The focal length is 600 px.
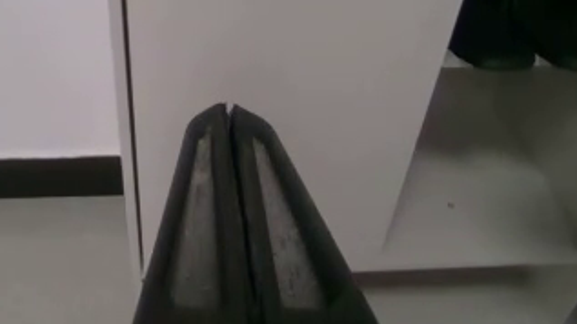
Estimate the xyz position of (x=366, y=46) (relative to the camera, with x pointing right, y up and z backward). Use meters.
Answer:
(0.055, 0.085, -0.452)

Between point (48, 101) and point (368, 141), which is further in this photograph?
point (48, 101)

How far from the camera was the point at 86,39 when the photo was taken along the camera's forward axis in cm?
68.3

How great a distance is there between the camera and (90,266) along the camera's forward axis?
0.743 m

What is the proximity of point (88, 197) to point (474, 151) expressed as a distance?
0.516 metres

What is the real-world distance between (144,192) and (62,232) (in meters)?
0.347

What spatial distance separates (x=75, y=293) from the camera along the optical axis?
2.341 ft

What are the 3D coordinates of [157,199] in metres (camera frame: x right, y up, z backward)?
(-0.112, -0.032, -0.496)

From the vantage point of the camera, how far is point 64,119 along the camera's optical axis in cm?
74.9

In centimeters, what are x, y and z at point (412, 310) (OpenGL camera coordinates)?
(14.5, -18.0, -76.3)

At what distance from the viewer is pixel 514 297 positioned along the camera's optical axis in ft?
2.619

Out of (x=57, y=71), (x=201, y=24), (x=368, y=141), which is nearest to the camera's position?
(x=201, y=24)

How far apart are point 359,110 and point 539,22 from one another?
9.08 inches

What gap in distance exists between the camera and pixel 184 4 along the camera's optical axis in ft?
1.273

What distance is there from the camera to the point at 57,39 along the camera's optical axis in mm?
675

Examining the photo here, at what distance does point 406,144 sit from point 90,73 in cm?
40.1

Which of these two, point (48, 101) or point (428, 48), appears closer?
point (428, 48)

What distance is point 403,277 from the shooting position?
0.779 meters

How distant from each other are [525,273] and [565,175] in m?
0.147

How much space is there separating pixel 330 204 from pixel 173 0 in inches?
9.83

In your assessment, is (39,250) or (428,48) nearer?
(428,48)

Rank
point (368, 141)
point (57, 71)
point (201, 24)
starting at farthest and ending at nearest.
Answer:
point (57, 71), point (368, 141), point (201, 24)

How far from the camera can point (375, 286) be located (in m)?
0.761
